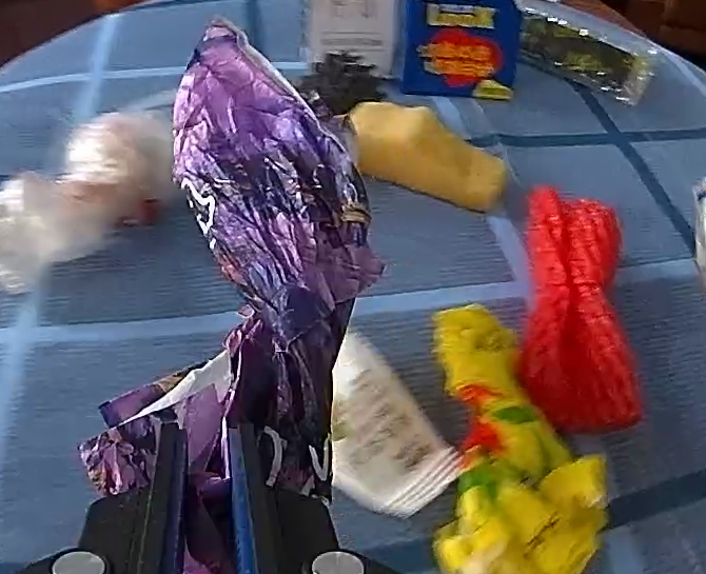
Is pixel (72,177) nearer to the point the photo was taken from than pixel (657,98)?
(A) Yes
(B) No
A
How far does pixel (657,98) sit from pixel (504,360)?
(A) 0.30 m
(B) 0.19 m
A
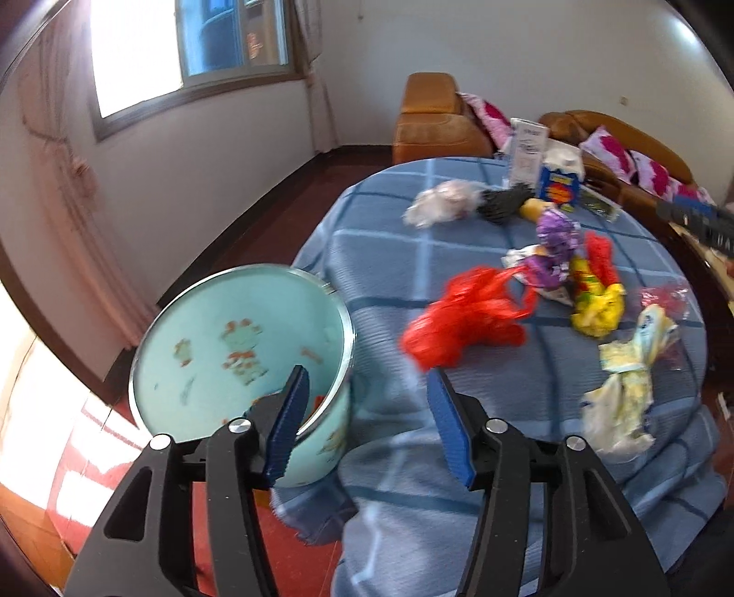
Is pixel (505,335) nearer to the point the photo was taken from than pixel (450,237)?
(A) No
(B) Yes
B
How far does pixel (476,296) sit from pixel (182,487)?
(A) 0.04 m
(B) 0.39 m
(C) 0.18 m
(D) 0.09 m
C
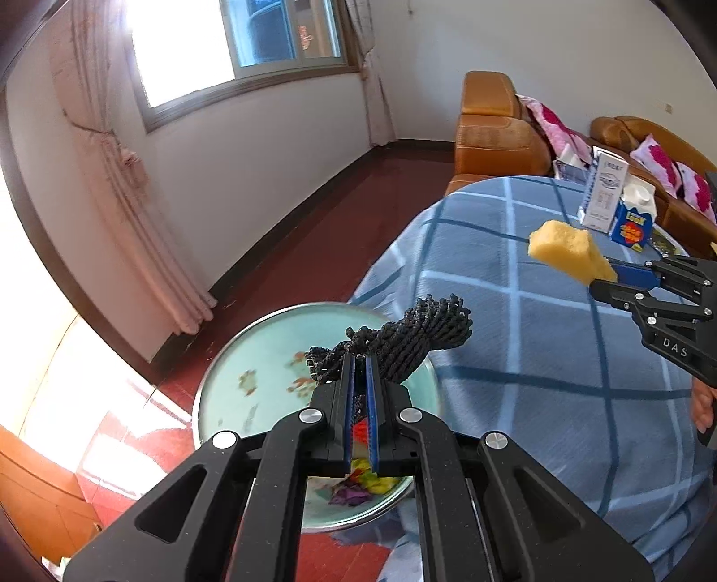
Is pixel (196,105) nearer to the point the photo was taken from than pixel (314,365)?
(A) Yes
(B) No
B
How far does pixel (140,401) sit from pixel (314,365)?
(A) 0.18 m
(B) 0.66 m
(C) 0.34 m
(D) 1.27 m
D
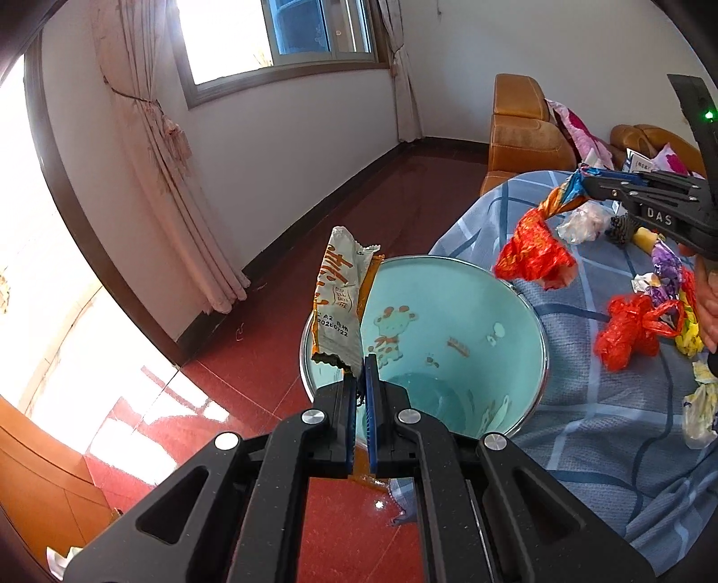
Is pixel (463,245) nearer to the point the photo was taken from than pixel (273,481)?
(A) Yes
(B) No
B
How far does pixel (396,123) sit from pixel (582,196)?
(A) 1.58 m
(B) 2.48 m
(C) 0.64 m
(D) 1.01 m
B
